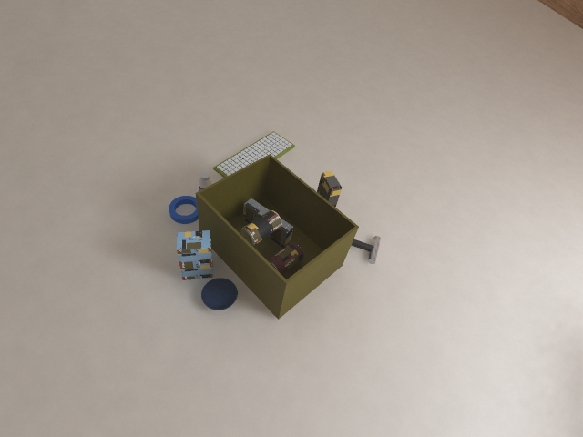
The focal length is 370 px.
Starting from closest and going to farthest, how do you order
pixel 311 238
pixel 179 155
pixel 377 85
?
pixel 311 238
pixel 179 155
pixel 377 85

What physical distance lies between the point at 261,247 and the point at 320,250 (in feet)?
0.671

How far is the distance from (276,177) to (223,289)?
0.422 metres

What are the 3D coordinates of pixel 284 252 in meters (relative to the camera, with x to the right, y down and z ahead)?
(-0.022, 0.110, 1.197)

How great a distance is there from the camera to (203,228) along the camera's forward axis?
3.990ft

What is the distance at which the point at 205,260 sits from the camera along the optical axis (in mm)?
1101

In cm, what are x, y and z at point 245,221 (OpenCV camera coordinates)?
(-16.6, 1.2, 133.6)

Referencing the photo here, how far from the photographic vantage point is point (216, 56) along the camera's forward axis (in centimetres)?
204.6

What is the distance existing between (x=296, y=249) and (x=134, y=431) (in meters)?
0.652

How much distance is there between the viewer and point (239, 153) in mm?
1546

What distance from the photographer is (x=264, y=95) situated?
6.133 ft

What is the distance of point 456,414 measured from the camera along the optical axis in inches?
39.86

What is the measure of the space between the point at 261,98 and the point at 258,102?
0.126 feet

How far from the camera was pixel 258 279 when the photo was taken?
3.544 ft

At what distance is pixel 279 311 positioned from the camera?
3.563 feet

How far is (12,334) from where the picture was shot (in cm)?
100.1

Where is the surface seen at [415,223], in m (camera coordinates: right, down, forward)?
(0.484, 0.020, 1.442)

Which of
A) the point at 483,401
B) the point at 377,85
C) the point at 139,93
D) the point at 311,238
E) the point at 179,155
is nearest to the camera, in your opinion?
the point at 483,401

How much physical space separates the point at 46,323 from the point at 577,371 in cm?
156.9

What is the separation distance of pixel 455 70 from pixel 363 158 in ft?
3.792

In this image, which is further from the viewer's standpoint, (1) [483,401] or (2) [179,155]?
(2) [179,155]

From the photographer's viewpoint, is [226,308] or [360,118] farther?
[360,118]

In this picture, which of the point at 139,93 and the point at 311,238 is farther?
the point at 139,93
